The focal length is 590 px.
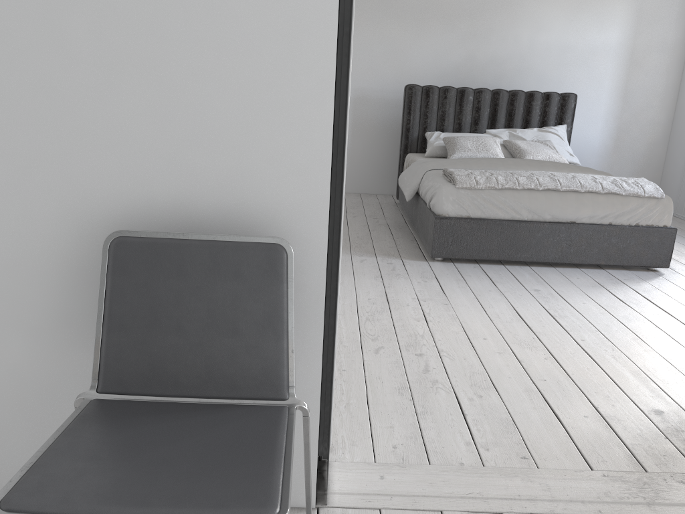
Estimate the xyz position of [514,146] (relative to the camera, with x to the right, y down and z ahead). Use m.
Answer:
(1.53, -0.96, 5.27)

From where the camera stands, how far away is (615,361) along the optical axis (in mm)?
2668

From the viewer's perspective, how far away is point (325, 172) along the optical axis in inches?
54.6

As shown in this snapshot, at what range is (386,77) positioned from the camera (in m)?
6.12

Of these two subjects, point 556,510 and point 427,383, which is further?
point 427,383

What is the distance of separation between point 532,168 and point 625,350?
84.7 inches

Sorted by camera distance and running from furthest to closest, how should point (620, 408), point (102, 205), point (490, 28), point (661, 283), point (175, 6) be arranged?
point (490, 28), point (661, 283), point (620, 408), point (102, 205), point (175, 6)

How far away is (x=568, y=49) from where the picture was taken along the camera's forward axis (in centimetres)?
608

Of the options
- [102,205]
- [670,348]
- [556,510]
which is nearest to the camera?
[102,205]

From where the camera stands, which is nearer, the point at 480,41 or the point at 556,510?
the point at 556,510

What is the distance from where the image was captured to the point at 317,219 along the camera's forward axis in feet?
4.66

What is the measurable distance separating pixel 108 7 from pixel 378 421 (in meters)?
1.52

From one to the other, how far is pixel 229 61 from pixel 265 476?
0.87m

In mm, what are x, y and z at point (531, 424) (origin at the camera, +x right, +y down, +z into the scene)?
(675, 606, 2119)

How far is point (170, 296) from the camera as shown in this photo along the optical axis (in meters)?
1.31

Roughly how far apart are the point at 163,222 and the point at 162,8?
0.48m

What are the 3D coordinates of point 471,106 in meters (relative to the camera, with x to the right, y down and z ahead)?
(1.24, -1.43, 5.73)

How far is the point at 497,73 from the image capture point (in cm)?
613

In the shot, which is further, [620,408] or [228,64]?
[620,408]

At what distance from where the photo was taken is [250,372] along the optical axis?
1.32 meters

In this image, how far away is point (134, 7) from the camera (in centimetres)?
128

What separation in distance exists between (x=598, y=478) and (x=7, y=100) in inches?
75.9

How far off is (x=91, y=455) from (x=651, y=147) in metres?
6.67
